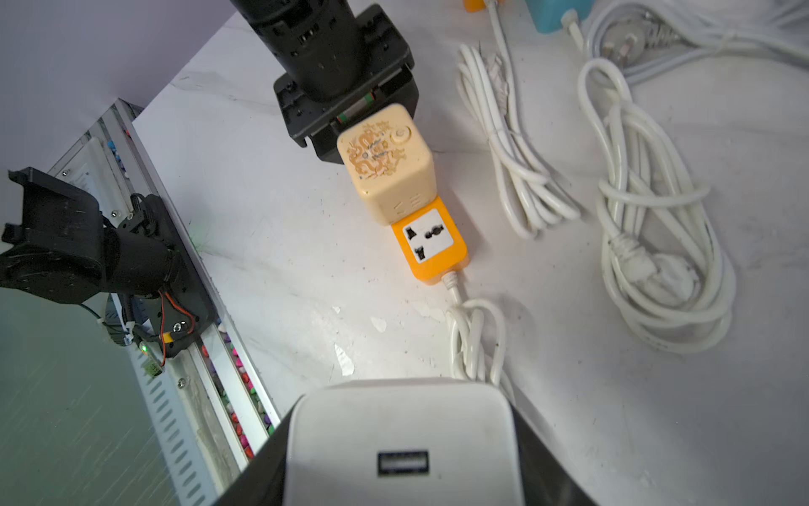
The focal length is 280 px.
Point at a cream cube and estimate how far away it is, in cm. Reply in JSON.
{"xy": [387, 161], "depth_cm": 20.2}
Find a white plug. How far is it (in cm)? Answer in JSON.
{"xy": [674, 280], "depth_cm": 18.3}
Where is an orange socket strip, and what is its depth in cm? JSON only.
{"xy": [431, 245], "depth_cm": 23.0}
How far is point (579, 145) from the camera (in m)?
0.25
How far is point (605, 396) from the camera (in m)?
0.21
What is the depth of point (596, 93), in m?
0.26
